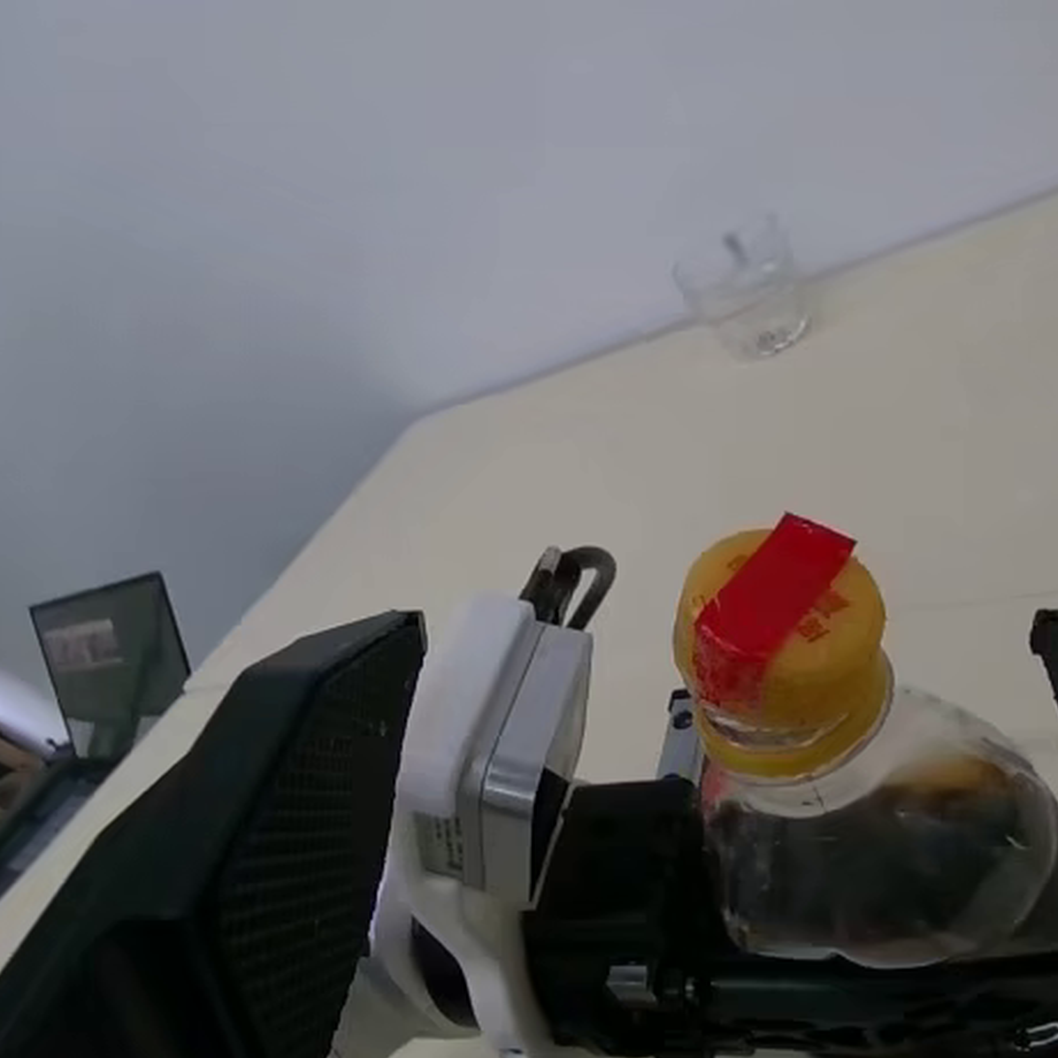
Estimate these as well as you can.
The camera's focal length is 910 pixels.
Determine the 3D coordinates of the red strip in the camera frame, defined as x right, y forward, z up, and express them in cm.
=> (1.6, 11.5, -0.7)
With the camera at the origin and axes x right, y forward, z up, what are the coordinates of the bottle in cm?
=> (3.6, 13.1, -4.1)
